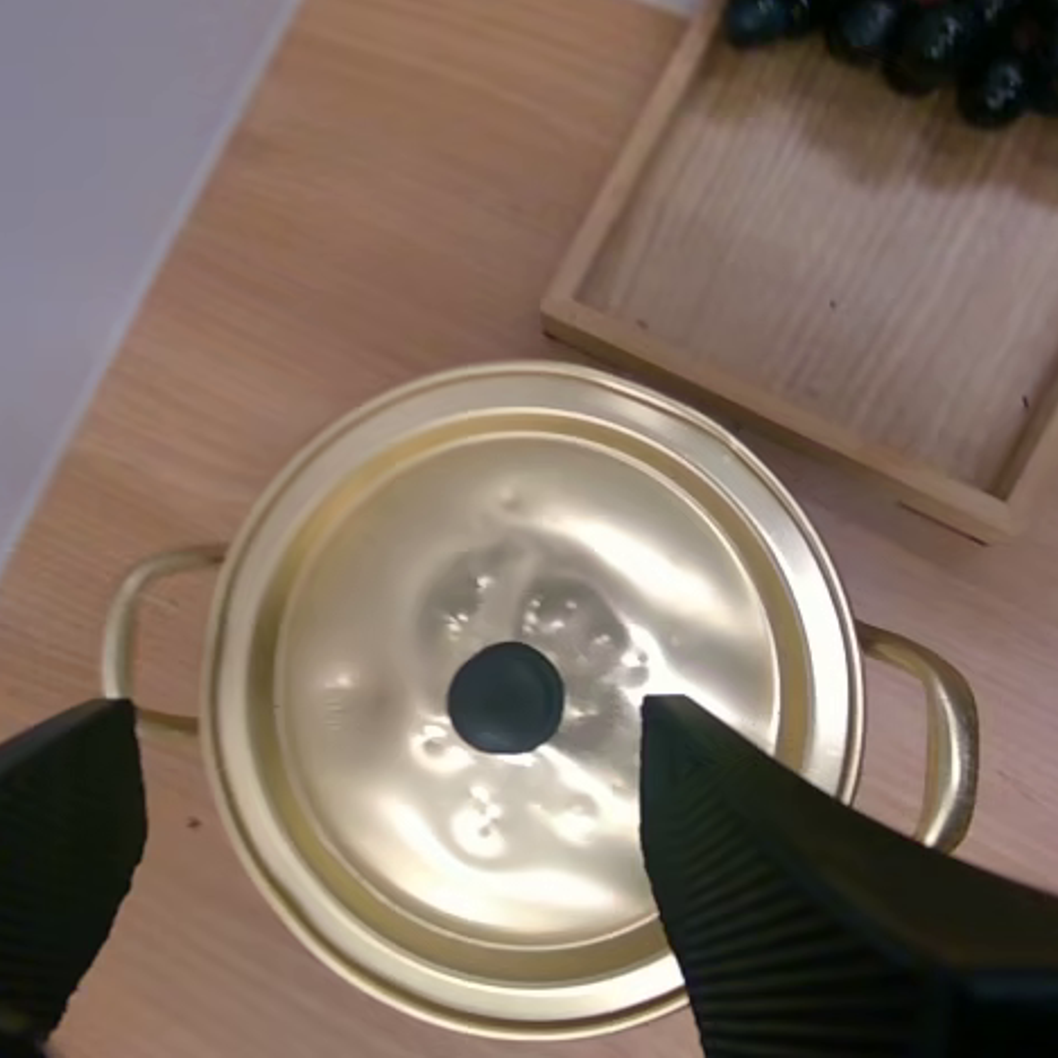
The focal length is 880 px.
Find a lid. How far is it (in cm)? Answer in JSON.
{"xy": [509, 550], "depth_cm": 22.9}
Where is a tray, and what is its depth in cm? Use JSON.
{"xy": [898, 288], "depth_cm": 28.0}
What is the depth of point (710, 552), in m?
0.221
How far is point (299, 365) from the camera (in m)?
0.322
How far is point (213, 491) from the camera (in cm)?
32.3
